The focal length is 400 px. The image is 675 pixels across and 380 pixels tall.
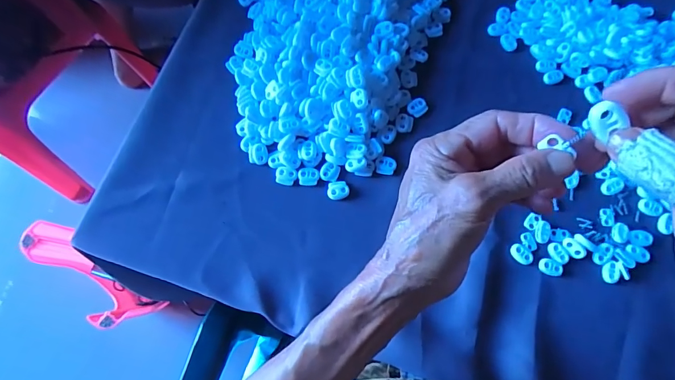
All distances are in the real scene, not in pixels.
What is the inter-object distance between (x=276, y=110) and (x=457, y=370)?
304mm

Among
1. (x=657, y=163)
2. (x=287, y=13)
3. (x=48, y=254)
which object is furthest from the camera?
(x=48, y=254)

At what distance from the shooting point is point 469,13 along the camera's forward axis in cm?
47.1

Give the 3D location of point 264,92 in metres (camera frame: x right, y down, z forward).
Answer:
(-0.078, -0.104, 0.425)

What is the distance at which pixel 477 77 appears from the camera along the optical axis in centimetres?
44.9

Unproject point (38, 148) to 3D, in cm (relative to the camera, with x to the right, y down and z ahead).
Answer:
(-58.3, -8.0, 77.3)

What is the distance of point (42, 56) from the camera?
25.92 inches

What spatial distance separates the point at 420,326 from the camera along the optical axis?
36.9 cm

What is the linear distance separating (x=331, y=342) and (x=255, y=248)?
6.94 inches

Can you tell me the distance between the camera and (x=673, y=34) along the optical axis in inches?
17.38

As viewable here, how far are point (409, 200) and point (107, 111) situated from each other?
0.948 m

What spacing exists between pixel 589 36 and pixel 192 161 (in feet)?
1.487

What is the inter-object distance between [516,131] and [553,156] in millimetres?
23

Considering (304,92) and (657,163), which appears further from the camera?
(304,92)

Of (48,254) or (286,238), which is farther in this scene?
(48,254)

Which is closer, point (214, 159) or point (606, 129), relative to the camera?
point (606, 129)

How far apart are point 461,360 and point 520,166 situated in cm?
23.0

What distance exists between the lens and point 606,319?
37.8 centimetres

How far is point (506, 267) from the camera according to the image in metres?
0.390

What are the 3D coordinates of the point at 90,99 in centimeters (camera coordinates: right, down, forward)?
(-54.1, -19.9, 87.0)

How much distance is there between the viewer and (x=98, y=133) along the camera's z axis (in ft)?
2.971

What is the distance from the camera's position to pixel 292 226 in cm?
39.8

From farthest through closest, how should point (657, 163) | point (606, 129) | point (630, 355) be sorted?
point (630, 355) > point (606, 129) > point (657, 163)
